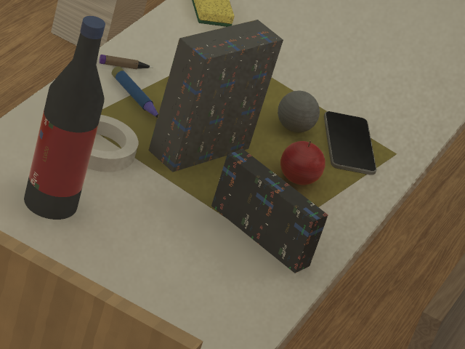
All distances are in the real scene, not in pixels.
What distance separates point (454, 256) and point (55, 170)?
1.536 m

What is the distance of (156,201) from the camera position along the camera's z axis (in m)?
2.370

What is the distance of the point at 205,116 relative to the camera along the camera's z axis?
94.90 inches

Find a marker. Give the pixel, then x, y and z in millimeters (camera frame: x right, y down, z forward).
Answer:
(134, 90), at (-153, -131, 2562)

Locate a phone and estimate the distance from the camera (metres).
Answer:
(349, 143), 2.613 metres

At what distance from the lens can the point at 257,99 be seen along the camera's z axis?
2475 mm

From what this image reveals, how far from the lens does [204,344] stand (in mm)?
2144

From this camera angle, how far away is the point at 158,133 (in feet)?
8.006

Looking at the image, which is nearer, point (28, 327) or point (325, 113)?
point (28, 327)

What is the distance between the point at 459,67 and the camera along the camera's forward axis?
2.927 metres

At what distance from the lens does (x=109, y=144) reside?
245.7 cm

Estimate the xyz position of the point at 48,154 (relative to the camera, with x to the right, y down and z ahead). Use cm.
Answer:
(-24.9, -2.7, 221.8)

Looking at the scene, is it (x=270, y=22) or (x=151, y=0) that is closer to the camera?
(x=270, y=22)

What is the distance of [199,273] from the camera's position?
2262 mm

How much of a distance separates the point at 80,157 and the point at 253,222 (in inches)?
11.04

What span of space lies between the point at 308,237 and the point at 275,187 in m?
0.087

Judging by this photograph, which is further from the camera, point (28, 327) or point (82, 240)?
point (82, 240)

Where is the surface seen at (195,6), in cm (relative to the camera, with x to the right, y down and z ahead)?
(-6.5, -29.1, 285.0)

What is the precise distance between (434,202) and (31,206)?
5.329 feet
